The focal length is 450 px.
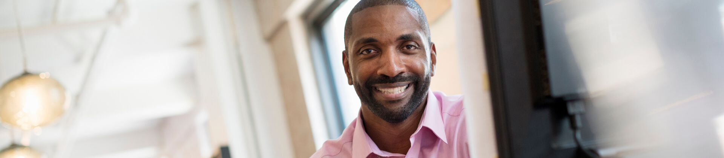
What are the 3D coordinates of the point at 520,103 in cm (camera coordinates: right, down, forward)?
(23, 4, 66)

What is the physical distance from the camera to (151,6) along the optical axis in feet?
13.5

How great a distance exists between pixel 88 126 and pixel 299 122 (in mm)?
7944

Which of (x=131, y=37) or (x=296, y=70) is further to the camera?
(x=131, y=37)

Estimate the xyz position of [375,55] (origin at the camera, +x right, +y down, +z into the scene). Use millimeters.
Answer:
(32, -54, 1037)

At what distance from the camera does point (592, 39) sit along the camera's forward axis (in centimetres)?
67

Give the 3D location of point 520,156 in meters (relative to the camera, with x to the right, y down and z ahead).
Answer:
(0.24, 0.12, 0.67)

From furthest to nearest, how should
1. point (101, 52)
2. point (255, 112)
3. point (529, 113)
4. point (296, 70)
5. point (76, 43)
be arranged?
point (76, 43) → point (101, 52) → point (255, 112) → point (296, 70) → point (529, 113)

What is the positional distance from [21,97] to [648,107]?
276cm

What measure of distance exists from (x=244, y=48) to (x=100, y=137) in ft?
31.6

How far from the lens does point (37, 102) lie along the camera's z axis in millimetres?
2361

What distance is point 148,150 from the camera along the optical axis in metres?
11.3

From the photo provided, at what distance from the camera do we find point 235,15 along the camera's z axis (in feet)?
11.3

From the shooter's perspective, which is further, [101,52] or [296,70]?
[101,52]

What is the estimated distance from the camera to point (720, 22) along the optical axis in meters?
0.65

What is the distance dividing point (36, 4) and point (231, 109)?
2.07m

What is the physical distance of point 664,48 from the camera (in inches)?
26.0

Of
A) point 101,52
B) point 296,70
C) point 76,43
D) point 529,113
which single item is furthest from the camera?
point 76,43

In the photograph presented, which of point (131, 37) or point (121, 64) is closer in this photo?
point (131, 37)

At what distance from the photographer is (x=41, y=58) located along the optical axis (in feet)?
17.5

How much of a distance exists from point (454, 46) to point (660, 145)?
0.92 m

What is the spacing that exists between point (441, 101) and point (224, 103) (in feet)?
9.14

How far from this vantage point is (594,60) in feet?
2.22
